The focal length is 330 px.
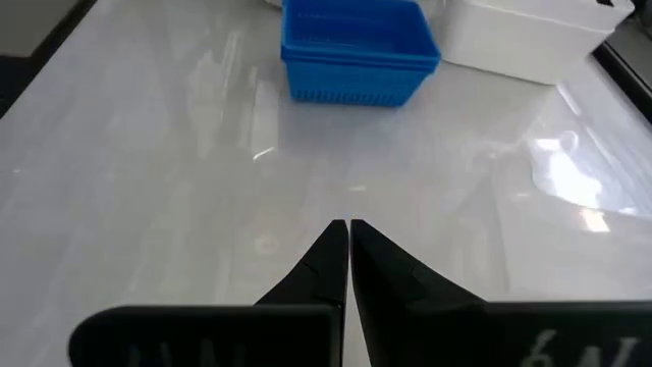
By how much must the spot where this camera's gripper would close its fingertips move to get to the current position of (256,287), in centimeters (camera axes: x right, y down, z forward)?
(-5.9, 5.7, 12.7)

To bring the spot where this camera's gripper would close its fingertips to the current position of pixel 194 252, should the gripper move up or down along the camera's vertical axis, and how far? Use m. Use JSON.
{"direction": "down", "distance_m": 0.034}

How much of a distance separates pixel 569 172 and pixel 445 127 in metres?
0.14

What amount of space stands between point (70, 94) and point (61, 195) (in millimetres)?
121

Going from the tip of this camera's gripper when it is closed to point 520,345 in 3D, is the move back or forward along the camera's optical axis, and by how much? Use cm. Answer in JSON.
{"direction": "back", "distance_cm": 7.4}

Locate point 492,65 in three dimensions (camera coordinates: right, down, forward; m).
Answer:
(0.215, -0.148, 0.421)

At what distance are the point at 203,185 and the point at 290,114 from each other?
4.59 inches

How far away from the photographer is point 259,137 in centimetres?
32.0

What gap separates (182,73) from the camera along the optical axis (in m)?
0.36

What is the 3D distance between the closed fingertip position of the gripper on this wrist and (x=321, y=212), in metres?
0.17

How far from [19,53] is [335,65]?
12.86 inches

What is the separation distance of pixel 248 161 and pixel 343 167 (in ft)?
0.29

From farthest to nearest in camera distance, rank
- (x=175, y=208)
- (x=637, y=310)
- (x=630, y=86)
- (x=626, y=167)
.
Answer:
(x=630, y=86)
(x=626, y=167)
(x=175, y=208)
(x=637, y=310)

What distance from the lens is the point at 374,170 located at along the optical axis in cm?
31.4

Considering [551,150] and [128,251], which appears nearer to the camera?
[128,251]

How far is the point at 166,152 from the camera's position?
295 millimetres

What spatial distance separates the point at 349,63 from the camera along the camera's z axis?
0.31m

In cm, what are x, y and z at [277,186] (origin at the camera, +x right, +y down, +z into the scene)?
(-4.1, 0.4, 29.0)

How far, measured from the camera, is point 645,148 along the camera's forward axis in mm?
383

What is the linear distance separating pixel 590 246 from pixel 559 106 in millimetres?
201

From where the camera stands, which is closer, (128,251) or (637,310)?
(637,310)

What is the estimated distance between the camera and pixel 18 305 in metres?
0.21

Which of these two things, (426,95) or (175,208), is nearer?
(175,208)

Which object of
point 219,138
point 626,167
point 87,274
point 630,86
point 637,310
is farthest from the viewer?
point 630,86

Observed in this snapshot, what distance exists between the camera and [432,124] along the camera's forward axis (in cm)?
36.2

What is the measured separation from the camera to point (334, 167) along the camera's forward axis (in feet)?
1.02

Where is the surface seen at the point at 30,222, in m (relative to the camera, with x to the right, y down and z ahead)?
(-0.218, 0.031, 0.243)
